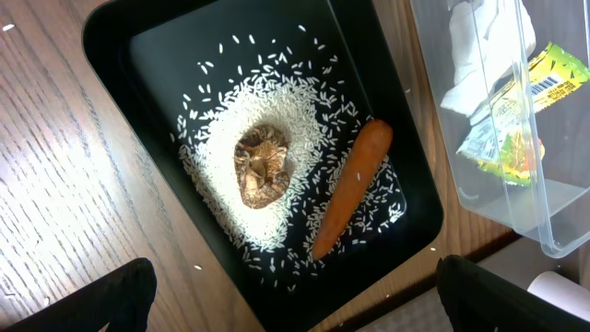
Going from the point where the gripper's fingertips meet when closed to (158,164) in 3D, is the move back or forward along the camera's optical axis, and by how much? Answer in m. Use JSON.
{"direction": "forward", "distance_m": 0.117}

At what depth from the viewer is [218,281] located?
260 mm

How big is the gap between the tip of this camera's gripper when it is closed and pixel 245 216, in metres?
0.164

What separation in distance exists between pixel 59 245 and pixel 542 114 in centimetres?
48.0

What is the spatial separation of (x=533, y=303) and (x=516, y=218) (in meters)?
0.252

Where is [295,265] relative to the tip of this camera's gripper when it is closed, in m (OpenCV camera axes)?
(-0.001, 0.058, 0.183)

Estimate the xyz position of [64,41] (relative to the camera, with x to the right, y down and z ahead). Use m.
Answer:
(-0.153, -0.083, 0.195)

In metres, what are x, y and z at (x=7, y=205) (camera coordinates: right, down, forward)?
(-0.200, 0.026, 0.205)

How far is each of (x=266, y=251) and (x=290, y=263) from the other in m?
0.028

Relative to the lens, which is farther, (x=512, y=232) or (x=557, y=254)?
(x=512, y=232)

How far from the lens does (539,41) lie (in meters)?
0.273

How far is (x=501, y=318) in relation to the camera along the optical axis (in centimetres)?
6.8

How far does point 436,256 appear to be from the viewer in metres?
0.337

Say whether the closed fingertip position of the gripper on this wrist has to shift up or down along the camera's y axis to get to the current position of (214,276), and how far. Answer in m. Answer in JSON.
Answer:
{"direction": "down", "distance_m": 0.061}

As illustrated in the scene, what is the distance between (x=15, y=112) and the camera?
0.644 feet

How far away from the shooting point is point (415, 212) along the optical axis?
302mm

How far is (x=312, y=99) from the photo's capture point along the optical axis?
0.833ft

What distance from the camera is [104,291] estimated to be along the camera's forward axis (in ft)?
0.234

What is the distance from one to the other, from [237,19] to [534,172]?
25.3 cm

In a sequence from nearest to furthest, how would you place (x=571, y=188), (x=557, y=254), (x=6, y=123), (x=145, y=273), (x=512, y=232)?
(x=145, y=273)
(x=6, y=123)
(x=557, y=254)
(x=571, y=188)
(x=512, y=232)

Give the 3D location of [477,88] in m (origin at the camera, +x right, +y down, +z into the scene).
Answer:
(0.151, -0.065, 0.248)

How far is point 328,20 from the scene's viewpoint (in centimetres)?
24.7

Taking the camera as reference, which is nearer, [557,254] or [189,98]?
[189,98]

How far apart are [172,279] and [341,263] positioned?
0.506 feet

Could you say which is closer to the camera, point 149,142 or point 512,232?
point 149,142

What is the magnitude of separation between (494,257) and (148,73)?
0.419m

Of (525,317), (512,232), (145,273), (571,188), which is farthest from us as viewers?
(512,232)
